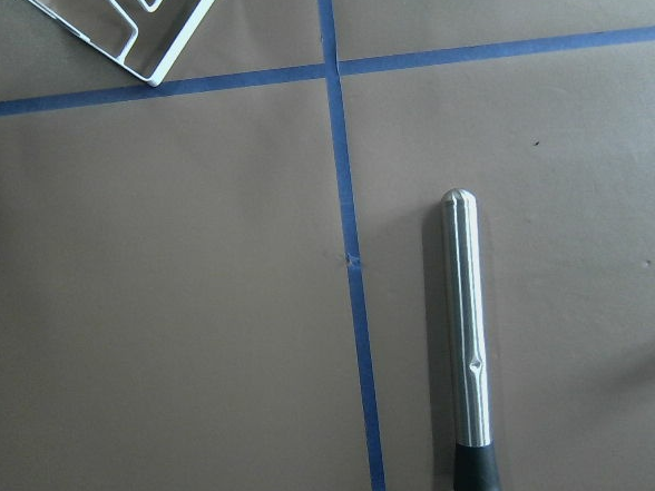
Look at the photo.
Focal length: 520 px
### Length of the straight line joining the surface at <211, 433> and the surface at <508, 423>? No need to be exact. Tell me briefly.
About 21 cm apart.

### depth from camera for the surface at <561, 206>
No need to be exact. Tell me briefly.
The depth is 36 cm.

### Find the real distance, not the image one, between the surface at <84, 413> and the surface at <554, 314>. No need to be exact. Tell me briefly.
My estimate is 34 cm.

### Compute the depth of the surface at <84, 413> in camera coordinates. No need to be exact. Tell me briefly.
It's about 37 cm away.

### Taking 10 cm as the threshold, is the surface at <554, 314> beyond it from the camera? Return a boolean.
True

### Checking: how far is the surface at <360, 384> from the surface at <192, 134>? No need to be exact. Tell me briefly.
I get 21 cm.

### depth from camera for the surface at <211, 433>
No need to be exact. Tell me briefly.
37 cm, roughly.

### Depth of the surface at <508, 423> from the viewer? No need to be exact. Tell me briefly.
37 cm or so.

